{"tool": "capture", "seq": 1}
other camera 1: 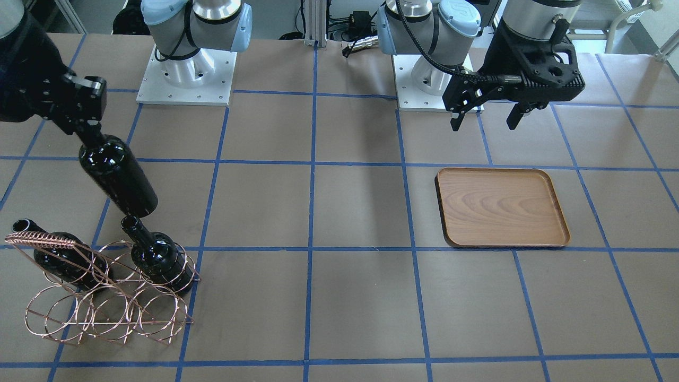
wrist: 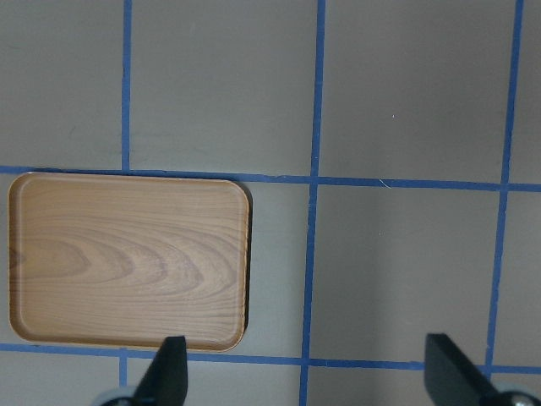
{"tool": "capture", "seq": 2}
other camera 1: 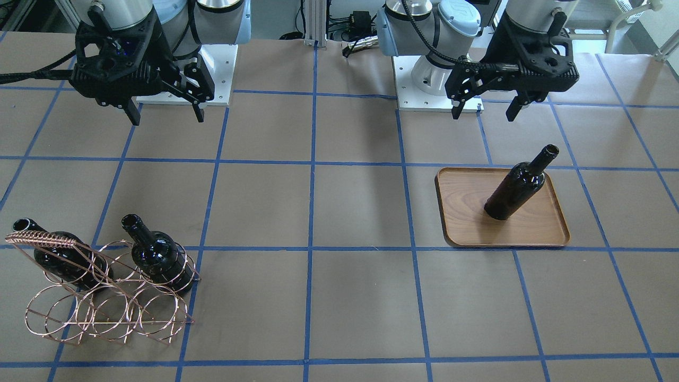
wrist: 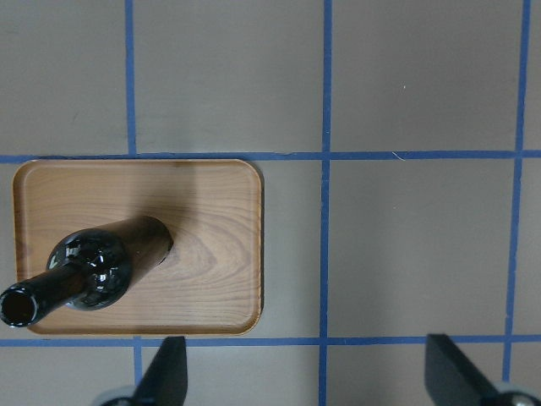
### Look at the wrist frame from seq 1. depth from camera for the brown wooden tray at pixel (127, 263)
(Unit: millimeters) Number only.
514

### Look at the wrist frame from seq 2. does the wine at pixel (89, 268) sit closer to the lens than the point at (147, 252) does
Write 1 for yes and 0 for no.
1

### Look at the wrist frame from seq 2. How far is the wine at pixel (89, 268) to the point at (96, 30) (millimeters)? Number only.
317

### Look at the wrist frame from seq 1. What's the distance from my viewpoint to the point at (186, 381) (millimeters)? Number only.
150

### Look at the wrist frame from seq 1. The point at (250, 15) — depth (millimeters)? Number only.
490

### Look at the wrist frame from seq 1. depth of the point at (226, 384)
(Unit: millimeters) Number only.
525

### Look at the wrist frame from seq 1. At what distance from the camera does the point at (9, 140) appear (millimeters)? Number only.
506

